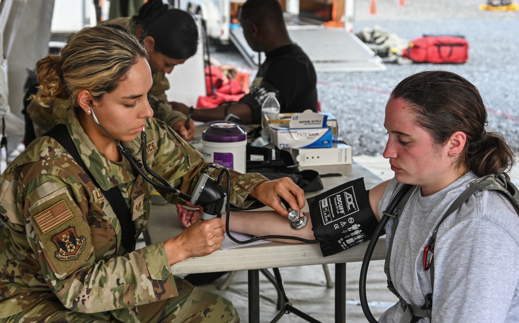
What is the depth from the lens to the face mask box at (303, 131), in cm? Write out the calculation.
Edges: (268, 129), (332, 128)
Physical span across the line of sight ≈ 24.9 cm
Span in pixels = √((332 − 268)² + (129 − 128)²) = 64 px
Focal length ≈ 560 px
Distance = focal length × physical span / span in pixels = 560 × 24.9 / 64 = 217.9 cm
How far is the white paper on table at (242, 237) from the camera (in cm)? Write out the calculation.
Edges: (220, 249), (271, 241)
Physical span across the line of sight ≈ 13.5 cm
Span in pixels = √((271 − 220)² + (249 − 241)²) = 52 px
Distance = focal length × physical span / span in pixels = 560 × 13.5 / 52 = 145.4 cm
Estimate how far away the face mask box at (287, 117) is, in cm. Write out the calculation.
Edges: (262, 117), (338, 127)
Physical span across the line of sight ≈ 31.4 cm
Span in pixels = √((338 − 262)² + (127 − 117)²) = 77 px
Distance = focal length × physical span / span in pixels = 560 × 31.4 / 77 = 228.4 cm
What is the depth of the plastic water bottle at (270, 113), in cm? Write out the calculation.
Edges: (269, 92), (269, 142)
Physical span across the line of sight ≈ 25.3 cm
Span in pixels = 142 − 92 = 50 px
Distance = focal length × physical span / span in pixels = 560 × 25.3 / 50 = 283.4 cm
